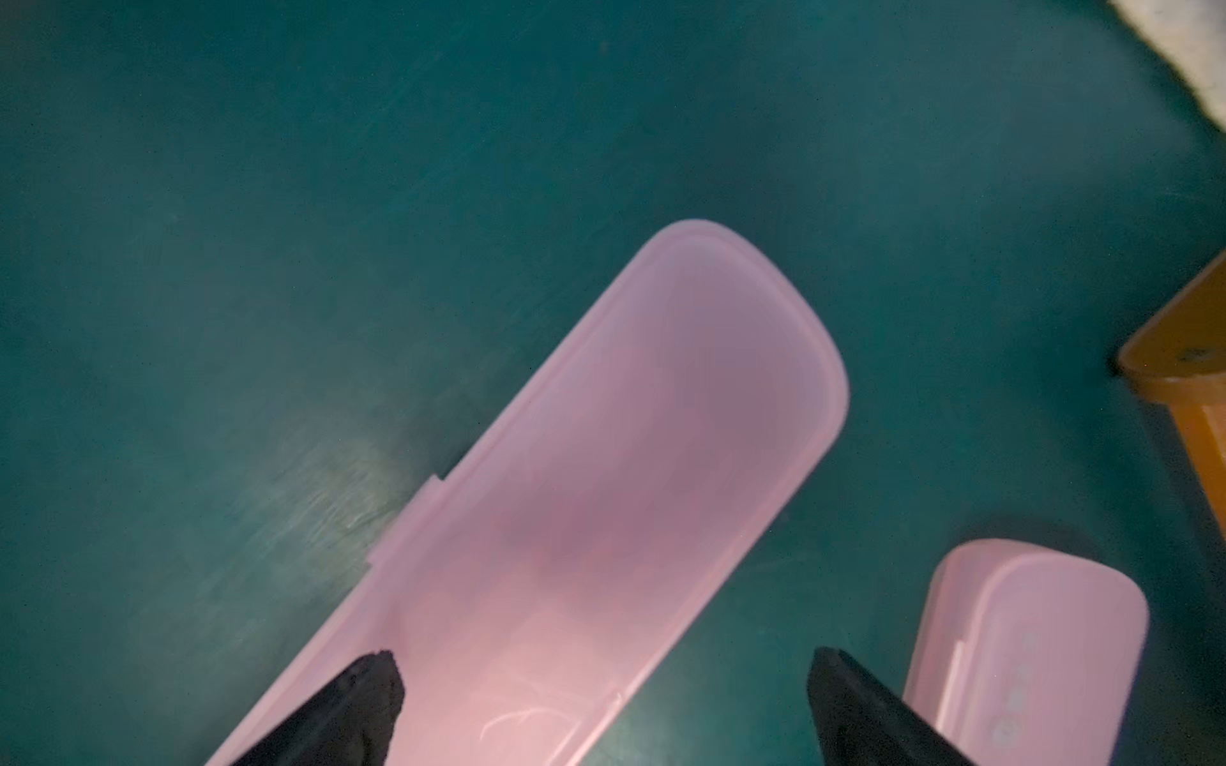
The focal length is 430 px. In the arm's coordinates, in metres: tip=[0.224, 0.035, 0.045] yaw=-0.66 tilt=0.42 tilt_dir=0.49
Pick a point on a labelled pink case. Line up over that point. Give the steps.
Labelled pink case: pixel (551, 562)
Spot straight below the gripper: (585, 590)
Gap right in the image ≈ -0.010 m
Gap up in the image ≈ 0.008 m
Image right, in the arm's axes = (cos(yaw), sin(yaw)) = (cos(-0.66), sin(-0.66)) = (0.790, -0.613)
Image up, in the arm's axes = (-sin(yaw), cos(yaw)) = (0.613, 0.790)
Move = gap right × image right + gap up × image up = -0.010 × (0.790, -0.613) + 0.008 × (0.613, 0.790) = (-0.003, 0.012) m
Goal = tip + move = (0.224, 0.035) + (-0.003, 0.012) = (0.221, 0.047) m
Length of the move = √((-0.003)² + 0.012²) = 0.012 m
Already lined up (within 0.02 m)? 0.012 < 0.02, so yes
